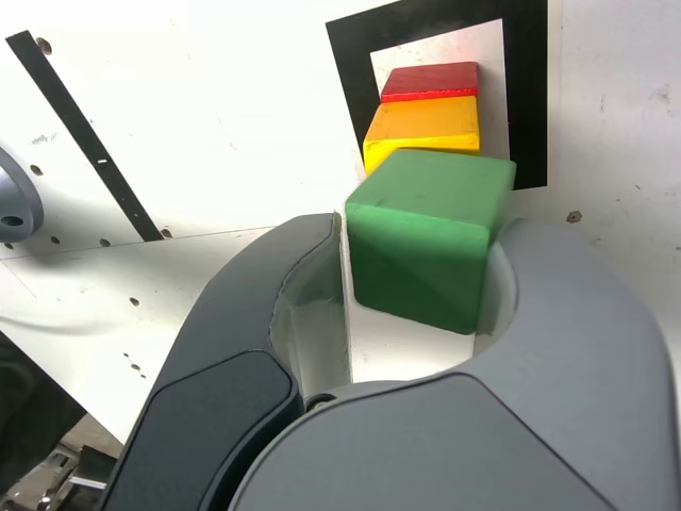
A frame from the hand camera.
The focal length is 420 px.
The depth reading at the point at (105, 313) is 40.3 centimeters.
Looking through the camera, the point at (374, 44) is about 20.1 centimeters away.
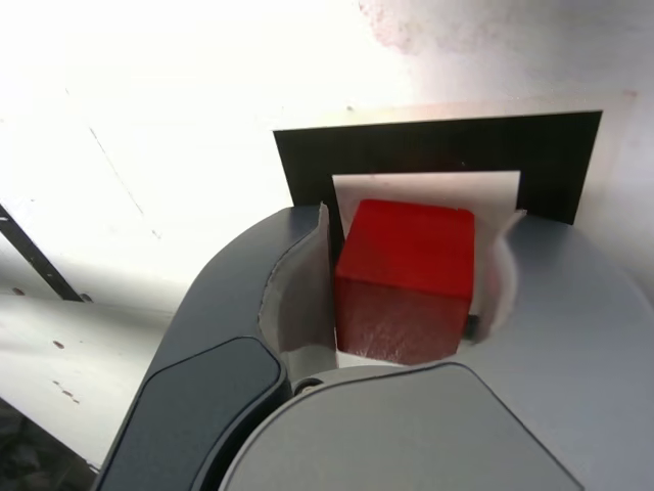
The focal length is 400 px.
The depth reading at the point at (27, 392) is 44.6 centimeters.
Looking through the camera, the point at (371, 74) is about 11.6 centimeters away.
